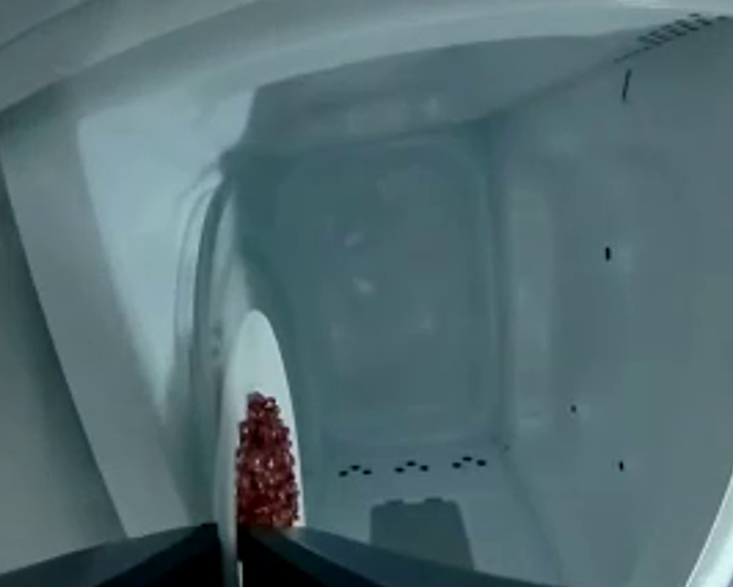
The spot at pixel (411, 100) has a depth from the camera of 0.262 metres.
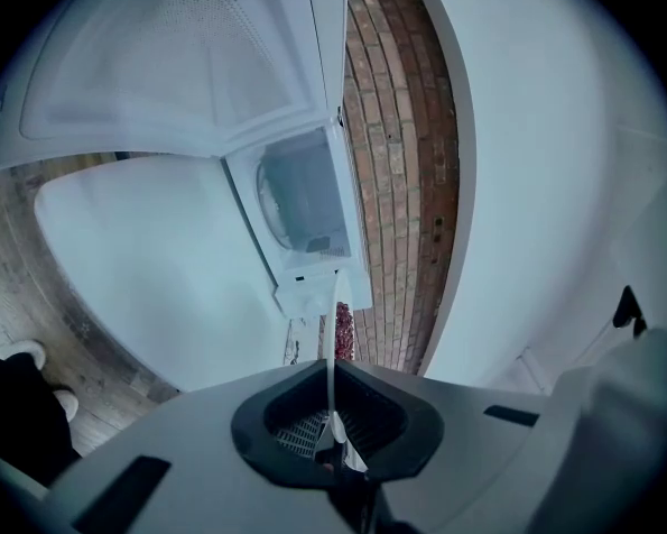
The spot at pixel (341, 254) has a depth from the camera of 0.400 metres.
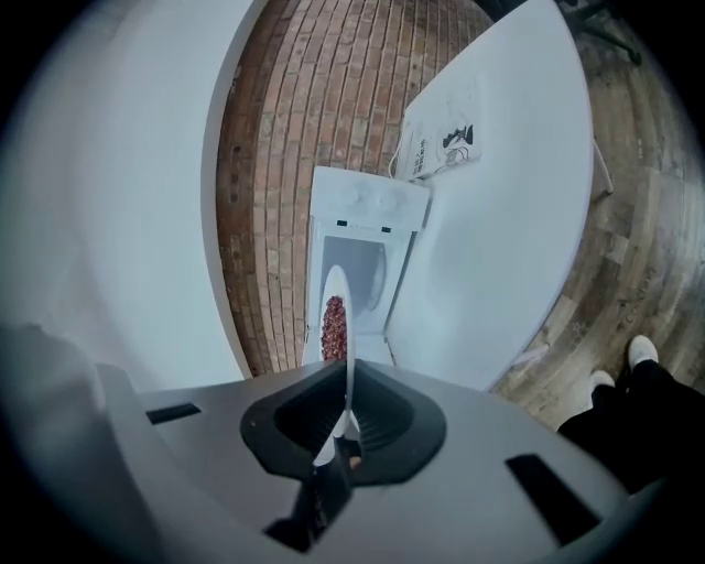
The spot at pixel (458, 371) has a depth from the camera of 0.205 metres.
